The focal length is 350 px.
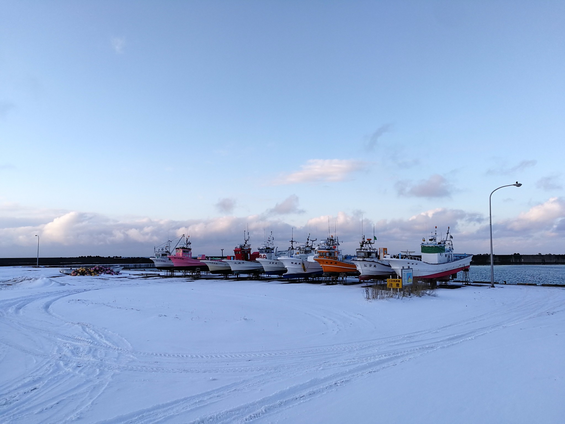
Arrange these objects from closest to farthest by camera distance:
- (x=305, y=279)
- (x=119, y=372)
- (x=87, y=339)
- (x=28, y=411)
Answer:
(x=28, y=411)
(x=119, y=372)
(x=87, y=339)
(x=305, y=279)

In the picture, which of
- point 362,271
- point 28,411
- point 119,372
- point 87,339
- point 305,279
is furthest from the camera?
point 305,279

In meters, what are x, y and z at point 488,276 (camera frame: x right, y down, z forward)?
(40.07, 12.48, 67.75)

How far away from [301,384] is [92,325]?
10.5 m

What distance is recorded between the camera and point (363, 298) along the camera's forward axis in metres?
23.2

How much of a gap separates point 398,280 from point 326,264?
20445mm

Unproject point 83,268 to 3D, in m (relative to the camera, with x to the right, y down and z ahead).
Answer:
(-31.71, 8.93, 55.41)

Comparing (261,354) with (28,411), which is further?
(261,354)

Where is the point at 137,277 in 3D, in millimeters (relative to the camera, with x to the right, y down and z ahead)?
(-21364, 9637, 51219)

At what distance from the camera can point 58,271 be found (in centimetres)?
5922

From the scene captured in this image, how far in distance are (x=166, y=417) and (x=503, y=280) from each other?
2253 inches

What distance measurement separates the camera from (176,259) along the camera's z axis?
64375mm

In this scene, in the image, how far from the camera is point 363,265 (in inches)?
1494

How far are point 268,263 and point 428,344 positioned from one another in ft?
142

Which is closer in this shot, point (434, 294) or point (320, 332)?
point (320, 332)

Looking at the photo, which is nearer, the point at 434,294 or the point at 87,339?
the point at 87,339

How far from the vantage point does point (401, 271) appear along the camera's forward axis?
31.6 metres

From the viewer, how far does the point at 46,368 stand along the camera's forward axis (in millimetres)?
8633

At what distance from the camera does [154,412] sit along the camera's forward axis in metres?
6.14

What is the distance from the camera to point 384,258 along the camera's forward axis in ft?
125

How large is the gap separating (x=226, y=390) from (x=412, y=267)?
32163 mm

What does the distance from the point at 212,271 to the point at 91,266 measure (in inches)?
1465

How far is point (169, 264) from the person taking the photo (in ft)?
225
